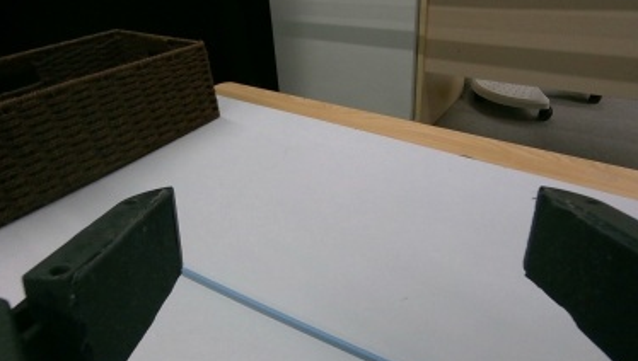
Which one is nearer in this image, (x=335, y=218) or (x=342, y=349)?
(x=342, y=349)

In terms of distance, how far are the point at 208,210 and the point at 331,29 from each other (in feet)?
4.74

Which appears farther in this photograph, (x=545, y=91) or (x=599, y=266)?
(x=545, y=91)

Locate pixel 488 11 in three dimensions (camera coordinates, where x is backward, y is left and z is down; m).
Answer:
(-1.262, -0.583, -0.584)

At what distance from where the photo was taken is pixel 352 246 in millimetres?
335

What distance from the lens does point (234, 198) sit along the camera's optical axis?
0.41 metres

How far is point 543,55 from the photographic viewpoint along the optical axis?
1.23 metres

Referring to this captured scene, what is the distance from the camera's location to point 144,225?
0.250 ft

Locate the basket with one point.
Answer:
(69, 118)

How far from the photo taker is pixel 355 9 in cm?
152.8

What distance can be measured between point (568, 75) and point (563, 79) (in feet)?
0.06

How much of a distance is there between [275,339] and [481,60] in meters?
1.38

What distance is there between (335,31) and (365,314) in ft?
5.14

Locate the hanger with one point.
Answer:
(299,326)

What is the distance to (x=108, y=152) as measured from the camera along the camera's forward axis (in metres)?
0.47

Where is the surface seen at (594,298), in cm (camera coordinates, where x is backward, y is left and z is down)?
(-7.4, -5.5, 2.4)

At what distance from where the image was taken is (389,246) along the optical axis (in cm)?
33.1

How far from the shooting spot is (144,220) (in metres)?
0.08

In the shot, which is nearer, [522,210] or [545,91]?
[522,210]
